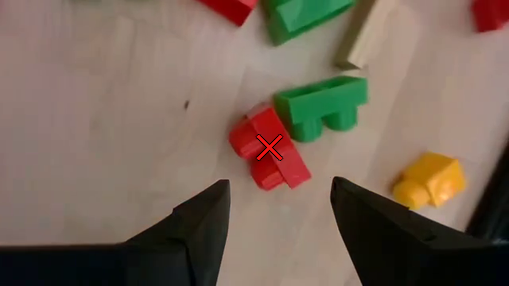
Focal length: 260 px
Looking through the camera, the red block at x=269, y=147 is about 18.8 centimeters away.
